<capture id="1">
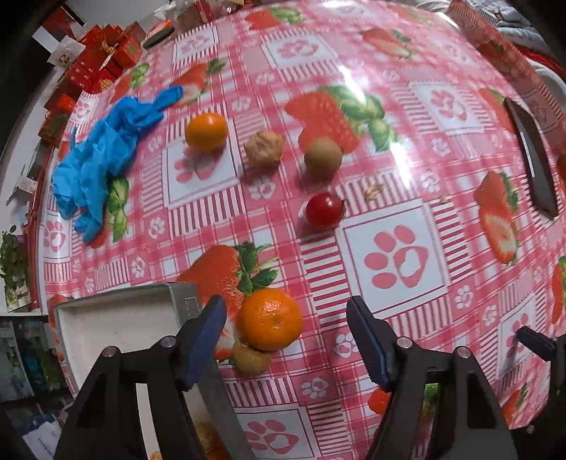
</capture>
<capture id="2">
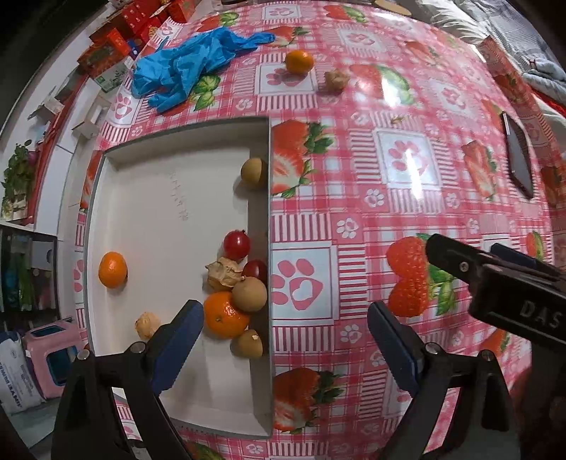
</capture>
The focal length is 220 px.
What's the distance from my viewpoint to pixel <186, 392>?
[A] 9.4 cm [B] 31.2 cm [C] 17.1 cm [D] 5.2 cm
C
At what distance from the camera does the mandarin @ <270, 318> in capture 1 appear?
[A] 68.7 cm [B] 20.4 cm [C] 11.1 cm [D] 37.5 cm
C
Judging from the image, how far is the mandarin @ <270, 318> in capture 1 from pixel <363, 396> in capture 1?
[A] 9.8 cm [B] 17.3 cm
A
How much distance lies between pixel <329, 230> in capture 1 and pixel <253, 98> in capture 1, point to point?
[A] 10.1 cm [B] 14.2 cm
B
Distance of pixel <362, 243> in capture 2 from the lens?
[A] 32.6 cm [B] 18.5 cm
B
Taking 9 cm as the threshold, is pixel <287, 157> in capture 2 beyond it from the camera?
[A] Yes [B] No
A
